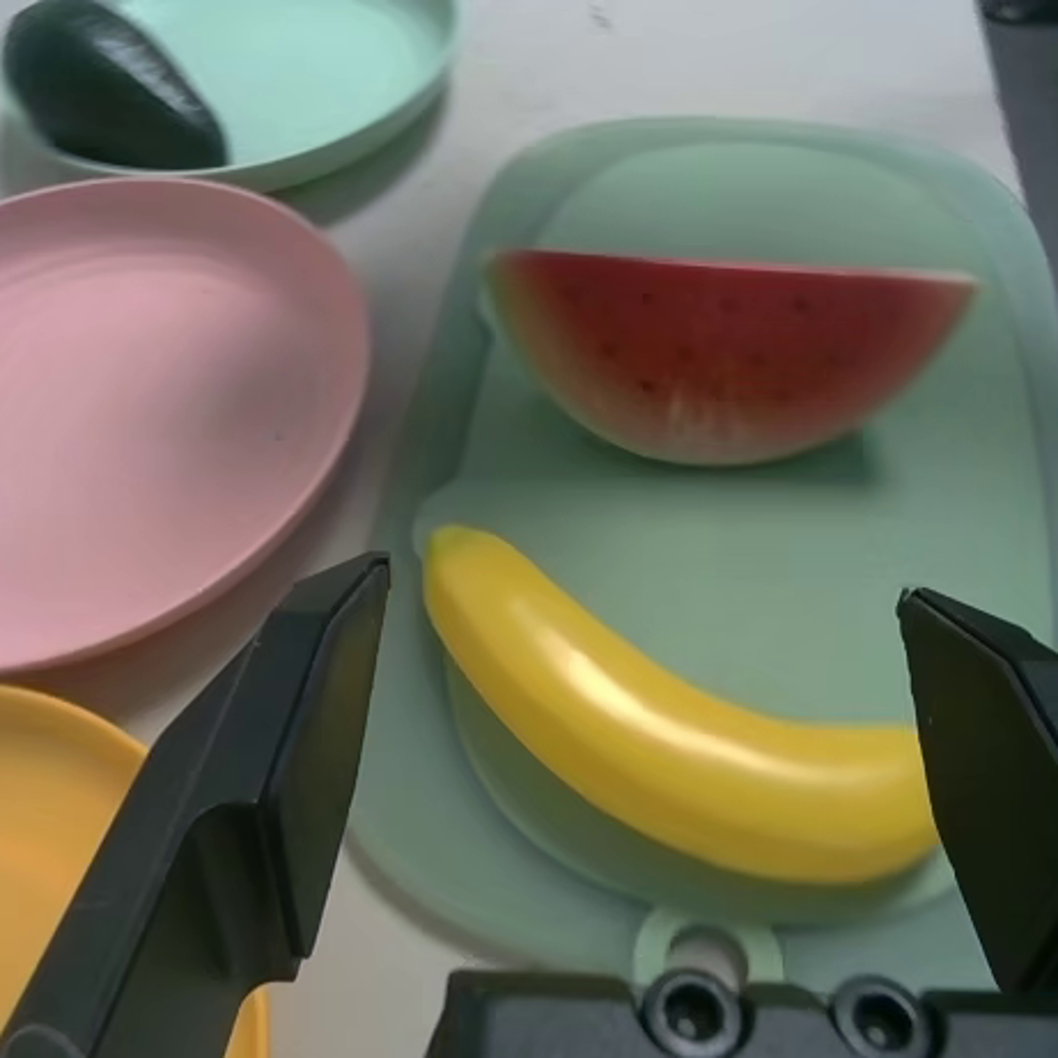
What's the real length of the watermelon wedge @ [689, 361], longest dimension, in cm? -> 11.2 cm.
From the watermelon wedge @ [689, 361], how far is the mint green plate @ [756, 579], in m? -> 0.066 m.
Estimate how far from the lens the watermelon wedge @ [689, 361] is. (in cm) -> 25.7 cm.
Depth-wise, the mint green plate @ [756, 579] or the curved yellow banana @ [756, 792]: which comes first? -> The curved yellow banana.
